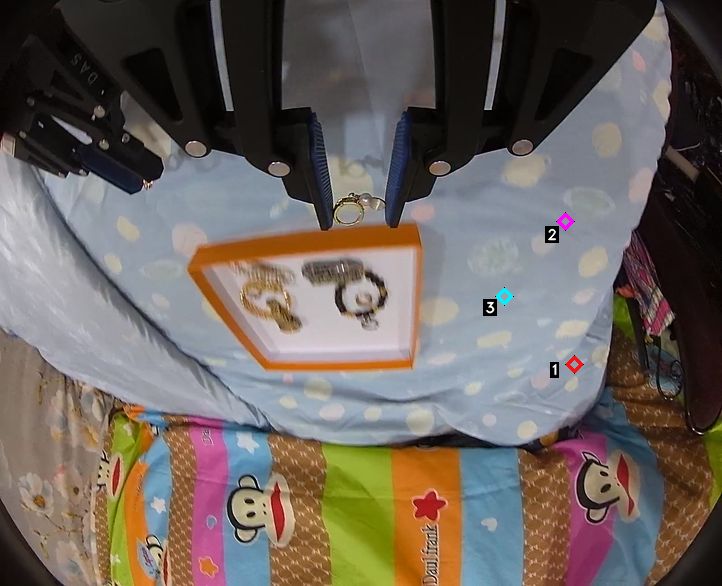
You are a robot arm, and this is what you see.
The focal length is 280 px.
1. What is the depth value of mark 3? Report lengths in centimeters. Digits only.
28.1
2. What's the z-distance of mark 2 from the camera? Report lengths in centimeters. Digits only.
20.1
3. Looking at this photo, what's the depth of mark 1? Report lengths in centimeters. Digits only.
42.4
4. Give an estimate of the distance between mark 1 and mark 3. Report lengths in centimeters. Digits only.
33.4
